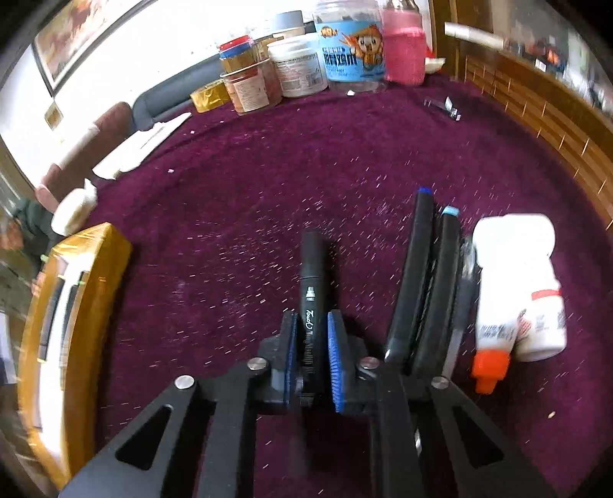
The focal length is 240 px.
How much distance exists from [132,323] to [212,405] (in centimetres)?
15.5

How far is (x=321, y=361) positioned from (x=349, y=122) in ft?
0.839

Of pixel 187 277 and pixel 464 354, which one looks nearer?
pixel 464 354

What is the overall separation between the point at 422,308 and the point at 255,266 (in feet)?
0.366

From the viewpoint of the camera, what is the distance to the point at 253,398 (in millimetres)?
65

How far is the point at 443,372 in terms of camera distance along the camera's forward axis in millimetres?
95

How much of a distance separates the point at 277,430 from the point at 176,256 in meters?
0.162

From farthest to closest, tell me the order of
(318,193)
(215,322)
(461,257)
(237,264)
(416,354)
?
(318,193), (237,264), (215,322), (461,257), (416,354)

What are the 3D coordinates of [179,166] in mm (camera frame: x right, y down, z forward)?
(-183, -133, 281)

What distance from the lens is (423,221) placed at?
0.135m

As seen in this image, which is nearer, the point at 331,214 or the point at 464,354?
the point at 464,354

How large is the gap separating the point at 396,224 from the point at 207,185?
0.195 metres

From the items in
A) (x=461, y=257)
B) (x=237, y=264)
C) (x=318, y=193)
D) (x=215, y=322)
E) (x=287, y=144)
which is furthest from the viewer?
(x=287, y=144)

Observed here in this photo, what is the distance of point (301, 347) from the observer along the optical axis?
110 mm

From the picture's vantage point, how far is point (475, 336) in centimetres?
10.6

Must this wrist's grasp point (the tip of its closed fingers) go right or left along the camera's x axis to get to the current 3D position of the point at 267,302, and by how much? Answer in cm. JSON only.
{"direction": "left", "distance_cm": 2.7}

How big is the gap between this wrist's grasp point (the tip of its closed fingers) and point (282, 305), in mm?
23

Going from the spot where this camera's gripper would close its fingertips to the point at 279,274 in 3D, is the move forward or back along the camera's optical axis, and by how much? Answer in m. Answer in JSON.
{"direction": "forward", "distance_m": 0.026}

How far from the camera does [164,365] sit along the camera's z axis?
5.30 inches

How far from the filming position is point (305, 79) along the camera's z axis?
29.0 centimetres

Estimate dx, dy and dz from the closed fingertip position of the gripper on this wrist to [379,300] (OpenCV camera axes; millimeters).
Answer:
(41, -13, 3)

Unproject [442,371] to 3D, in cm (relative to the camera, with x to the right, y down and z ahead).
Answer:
(6.7, 5.6, 9.5)

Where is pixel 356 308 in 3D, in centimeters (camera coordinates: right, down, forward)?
(2.8, 2.8, 13.3)

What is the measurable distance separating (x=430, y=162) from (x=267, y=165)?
15.9cm

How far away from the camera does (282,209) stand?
18.6 cm

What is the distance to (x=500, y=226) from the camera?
108 millimetres

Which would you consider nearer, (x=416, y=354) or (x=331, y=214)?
(x=416, y=354)
